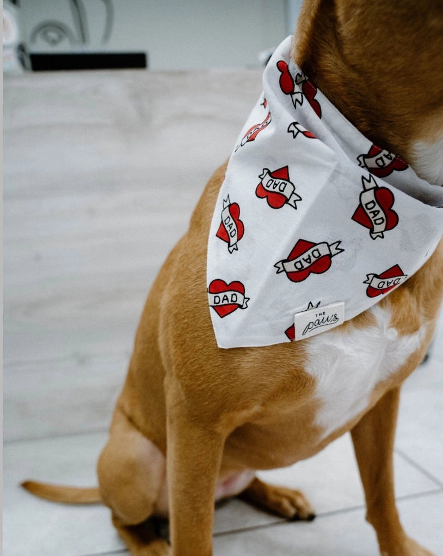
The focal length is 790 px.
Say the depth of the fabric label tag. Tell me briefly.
60.8 centimeters or so.
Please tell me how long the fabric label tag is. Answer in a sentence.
I'd put the fabric label tag at 4.1 centimeters.
